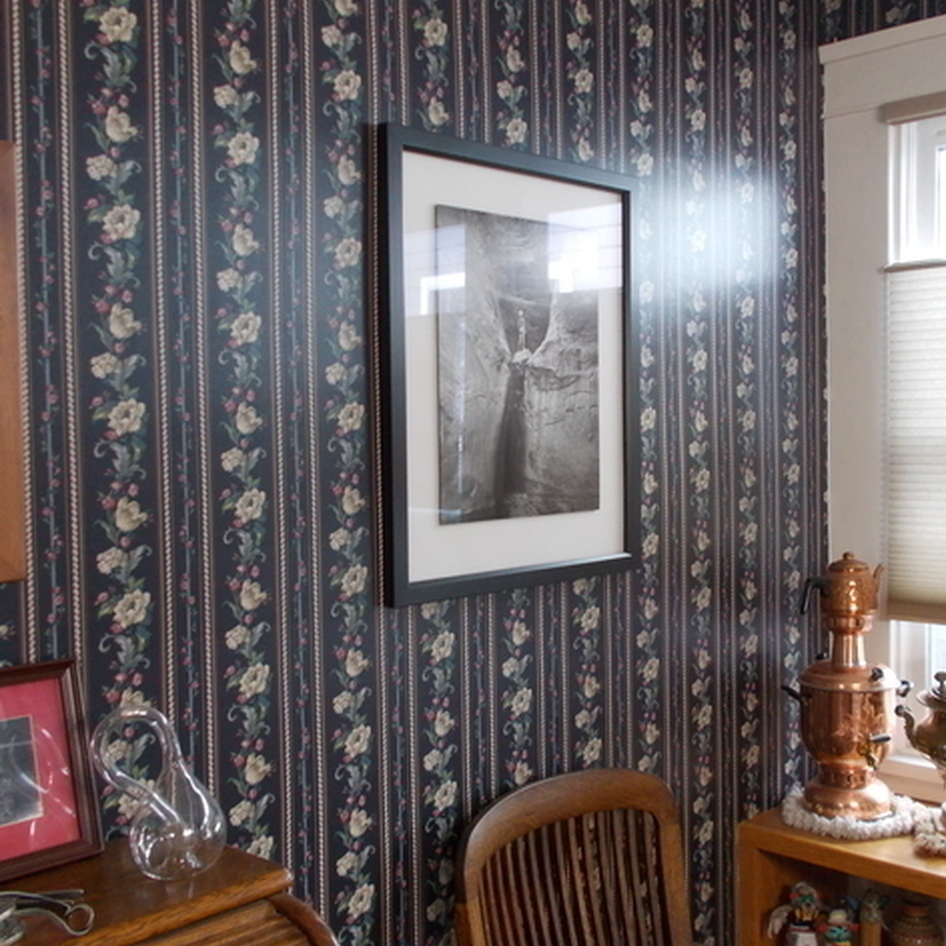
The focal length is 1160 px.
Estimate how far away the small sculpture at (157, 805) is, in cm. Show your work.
Edges: (124, 705), (194, 875)
Actual size ≈ 18.0 cm
Size in the image = √((194 − 124)² + (875 − 705)²) = 184 px
Depth = focal length × actual size / size in the image = 1160 × 18.0 / 184 = 113.5 cm
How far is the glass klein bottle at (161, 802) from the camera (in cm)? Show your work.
Edges: (124, 705), (195, 874)
Actual size ≈ 18.0 cm
Size in the image = √((195 − 124)² + (874 − 705)²) = 183 px
Depth = focal length × actual size / size in the image = 1160 × 18.0 / 183 = 114.1 cm
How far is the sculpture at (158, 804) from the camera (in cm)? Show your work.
Edges: (121, 706), (192, 876)
Actual size ≈ 18.0 cm
Size in the image = √((192 − 121)² + (876 − 706)²) = 184 px
Depth = focal length × actual size / size in the image = 1160 × 18.0 / 184 = 113.5 cm
